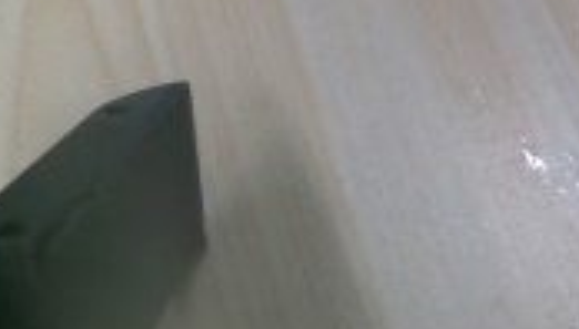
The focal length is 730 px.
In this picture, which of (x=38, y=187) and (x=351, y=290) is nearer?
(x=38, y=187)

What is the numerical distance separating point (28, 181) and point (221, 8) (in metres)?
0.06

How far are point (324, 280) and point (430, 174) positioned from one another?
21mm

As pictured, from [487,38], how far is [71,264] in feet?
0.24

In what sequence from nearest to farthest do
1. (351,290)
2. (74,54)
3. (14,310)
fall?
(14,310) < (351,290) < (74,54)

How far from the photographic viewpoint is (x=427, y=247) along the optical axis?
0.336 ft

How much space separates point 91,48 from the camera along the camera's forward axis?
0.411 ft

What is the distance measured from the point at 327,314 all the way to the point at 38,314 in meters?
0.04

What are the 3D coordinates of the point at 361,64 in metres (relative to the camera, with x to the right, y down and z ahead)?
(0.012, -0.016, 0.115)

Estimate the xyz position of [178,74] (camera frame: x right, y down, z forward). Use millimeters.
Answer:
(-17, -15, 121)

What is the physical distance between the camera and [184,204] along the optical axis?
89mm

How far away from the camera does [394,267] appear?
10.2 cm

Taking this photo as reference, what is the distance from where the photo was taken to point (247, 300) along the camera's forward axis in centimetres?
10.5

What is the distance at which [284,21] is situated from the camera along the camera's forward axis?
0.12 metres

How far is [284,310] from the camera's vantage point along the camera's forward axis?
103mm

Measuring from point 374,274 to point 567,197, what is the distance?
0.03 metres

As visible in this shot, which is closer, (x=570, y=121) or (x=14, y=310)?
(x=14, y=310)

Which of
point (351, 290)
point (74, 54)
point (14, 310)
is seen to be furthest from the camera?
point (74, 54)

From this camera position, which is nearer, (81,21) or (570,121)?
(570,121)

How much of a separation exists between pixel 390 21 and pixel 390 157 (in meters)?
0.02

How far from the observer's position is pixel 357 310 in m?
0.10

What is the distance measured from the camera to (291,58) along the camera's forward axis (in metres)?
0.12

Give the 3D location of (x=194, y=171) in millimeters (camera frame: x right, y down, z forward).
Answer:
(-11, 1, 91)
